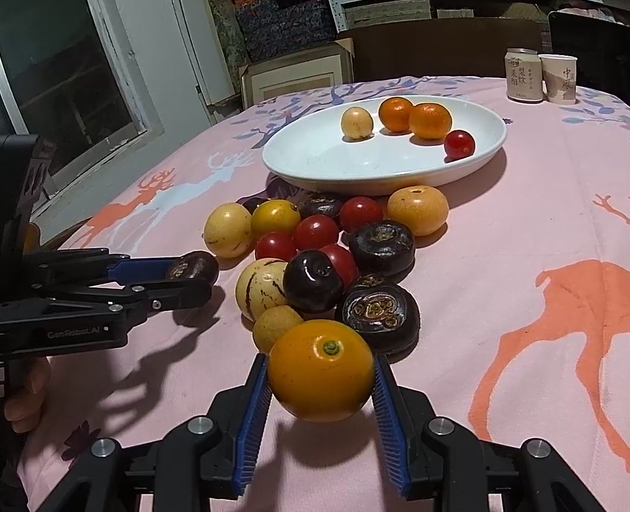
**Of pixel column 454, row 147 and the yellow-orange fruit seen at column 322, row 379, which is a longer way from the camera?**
pixel column 454, row 147

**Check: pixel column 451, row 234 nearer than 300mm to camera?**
Yes.

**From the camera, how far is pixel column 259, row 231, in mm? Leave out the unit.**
242

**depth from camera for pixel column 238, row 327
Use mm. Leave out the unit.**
199

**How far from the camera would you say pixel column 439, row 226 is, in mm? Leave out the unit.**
214

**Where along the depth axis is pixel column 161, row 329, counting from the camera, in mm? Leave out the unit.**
215

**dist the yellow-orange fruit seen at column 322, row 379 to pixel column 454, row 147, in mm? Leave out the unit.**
252

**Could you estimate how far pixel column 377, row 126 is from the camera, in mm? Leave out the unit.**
404

